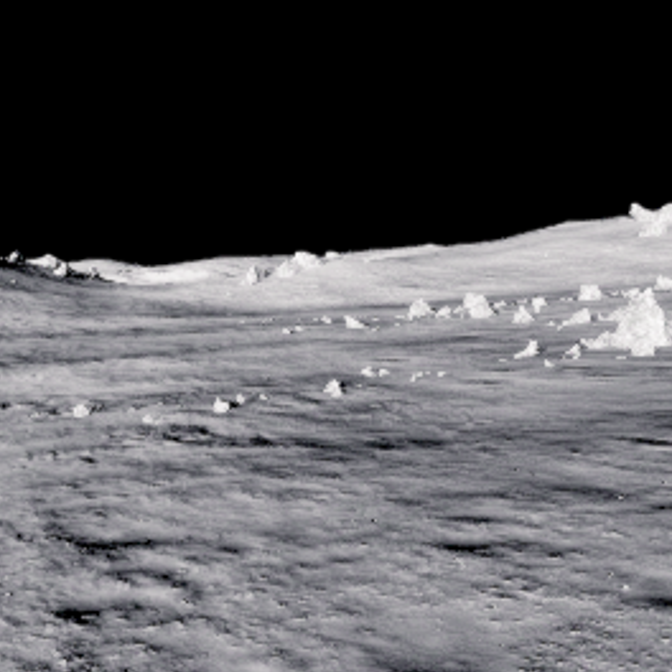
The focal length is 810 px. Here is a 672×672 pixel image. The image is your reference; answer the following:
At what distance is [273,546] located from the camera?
928 centimetres

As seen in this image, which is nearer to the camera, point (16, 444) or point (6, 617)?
point (6, 617)

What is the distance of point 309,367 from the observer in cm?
2902

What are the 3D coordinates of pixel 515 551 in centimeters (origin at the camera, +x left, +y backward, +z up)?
(-179, -886, -226)

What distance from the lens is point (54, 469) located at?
14292 millimetres

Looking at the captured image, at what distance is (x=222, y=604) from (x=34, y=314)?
2722 inches

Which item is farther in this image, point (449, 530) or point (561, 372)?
point (561, 372)

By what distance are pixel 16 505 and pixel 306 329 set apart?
120 ft

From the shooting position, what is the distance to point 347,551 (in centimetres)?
902

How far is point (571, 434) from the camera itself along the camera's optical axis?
49.5 feet

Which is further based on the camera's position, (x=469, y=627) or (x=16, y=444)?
(x=16, y=444)

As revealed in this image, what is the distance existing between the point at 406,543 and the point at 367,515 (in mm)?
1234

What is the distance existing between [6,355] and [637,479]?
117 feet

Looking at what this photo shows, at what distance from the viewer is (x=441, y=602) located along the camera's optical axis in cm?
751

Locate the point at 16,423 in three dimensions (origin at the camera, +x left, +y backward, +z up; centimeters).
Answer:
(844, -2035, -236)

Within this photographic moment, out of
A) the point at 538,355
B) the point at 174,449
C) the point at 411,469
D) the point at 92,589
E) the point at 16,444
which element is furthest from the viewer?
the point at 538,355

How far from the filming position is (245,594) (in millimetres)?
7802

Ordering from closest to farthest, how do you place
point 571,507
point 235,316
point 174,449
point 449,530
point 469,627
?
point 469,627 → point 449,530 → point 571,507 → point 174,449 → point 235,316

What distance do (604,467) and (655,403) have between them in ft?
19.9

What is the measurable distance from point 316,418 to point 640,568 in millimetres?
10513

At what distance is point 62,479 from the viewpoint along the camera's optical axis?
43.9ft

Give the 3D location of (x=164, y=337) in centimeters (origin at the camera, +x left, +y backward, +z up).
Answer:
(1046, -4761, -19)

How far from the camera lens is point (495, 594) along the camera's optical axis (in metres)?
7.66
